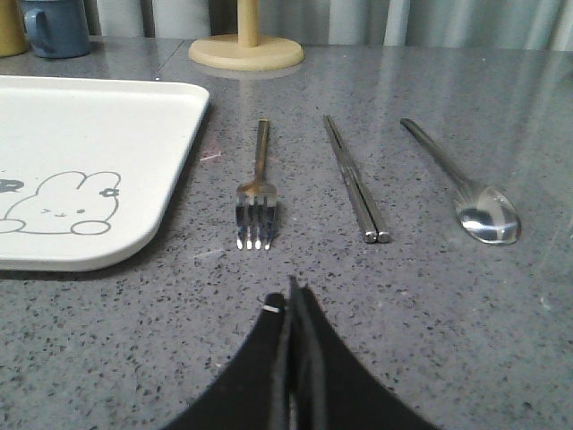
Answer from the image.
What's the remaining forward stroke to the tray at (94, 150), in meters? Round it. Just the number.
0.22
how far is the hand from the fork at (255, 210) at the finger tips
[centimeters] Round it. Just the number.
14
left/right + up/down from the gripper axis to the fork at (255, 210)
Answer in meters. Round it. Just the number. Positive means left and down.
(0.02, 0.02)
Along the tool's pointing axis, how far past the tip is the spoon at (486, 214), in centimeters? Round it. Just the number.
15
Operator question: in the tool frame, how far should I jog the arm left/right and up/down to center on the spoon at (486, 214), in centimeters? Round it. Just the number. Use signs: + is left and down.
(-12, 3)
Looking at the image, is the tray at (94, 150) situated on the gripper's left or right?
left
